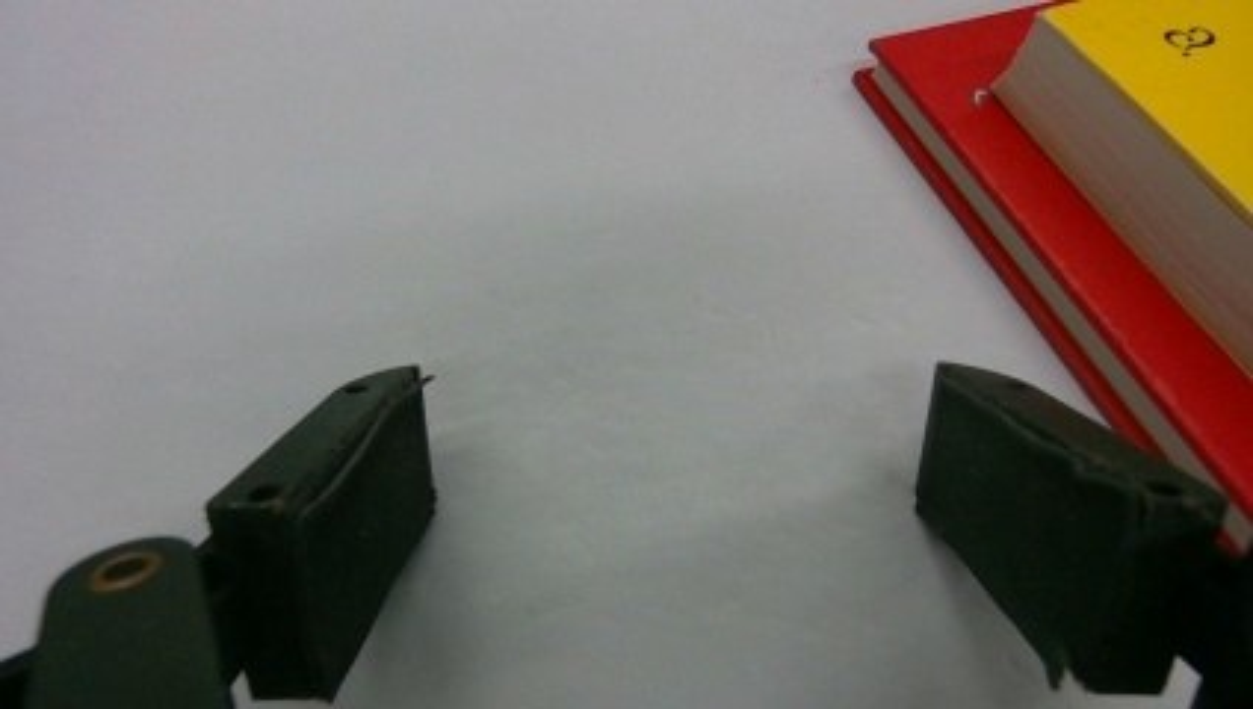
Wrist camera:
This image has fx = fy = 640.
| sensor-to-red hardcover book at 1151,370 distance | 9.9 cm |
